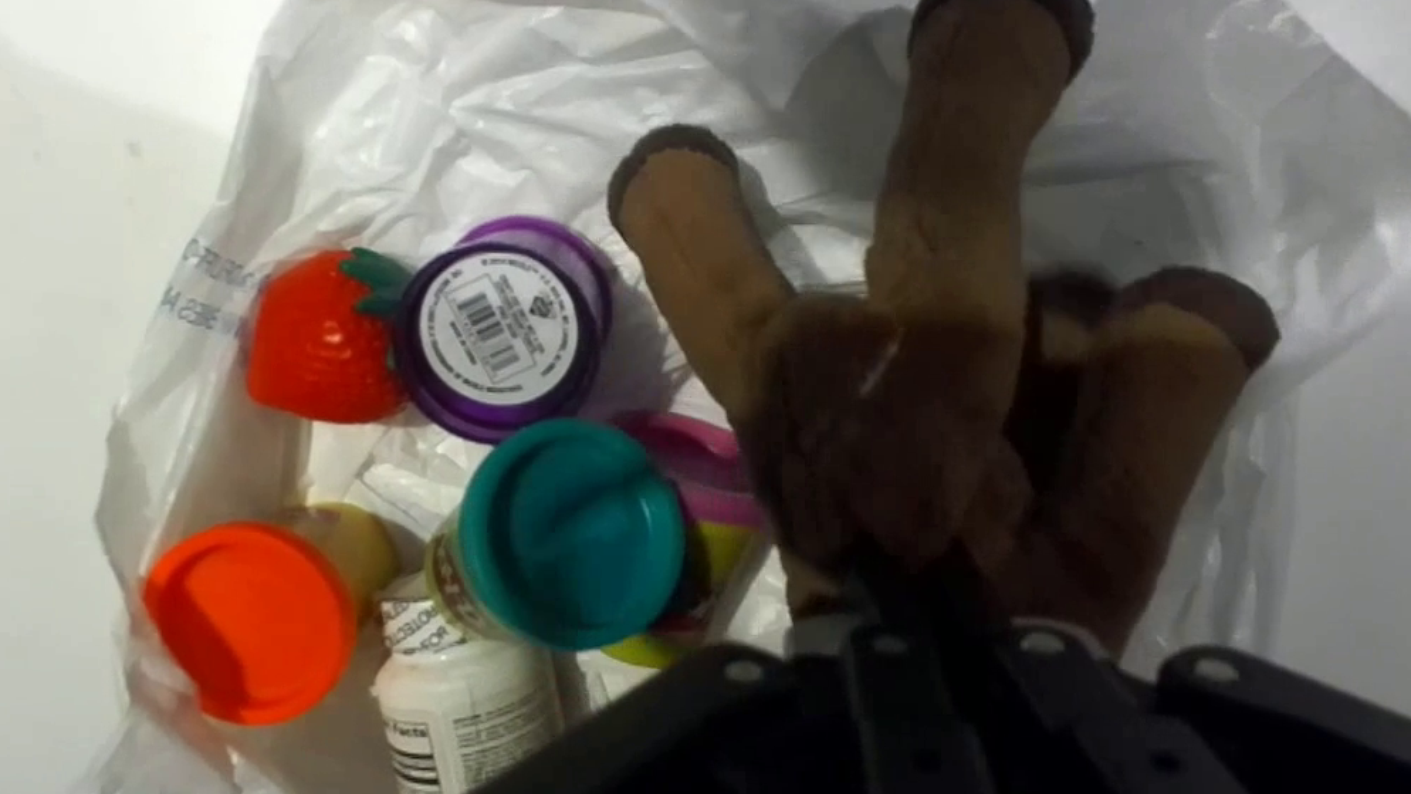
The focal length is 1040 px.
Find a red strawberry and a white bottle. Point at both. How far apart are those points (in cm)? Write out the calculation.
Red strawberry: at (320, 370), depth ≈ 25.3 cm
White bottle: at (464, 689), depth ≈ 26.9 cm
Offset in the image plane ≈ 8.7 cm
Depth offset = 26.9 - 25.3 = 1.6 cm
Total distance = sqrt(offset in the image plane^2 + depth offset^2) = sqrt(8.7^2 + 1.6^2) = 8.8 cm
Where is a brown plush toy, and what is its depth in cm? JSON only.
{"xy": [981, 412], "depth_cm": 15.3}
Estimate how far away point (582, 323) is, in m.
0.237
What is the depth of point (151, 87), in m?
0.282
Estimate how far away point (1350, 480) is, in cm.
28.7
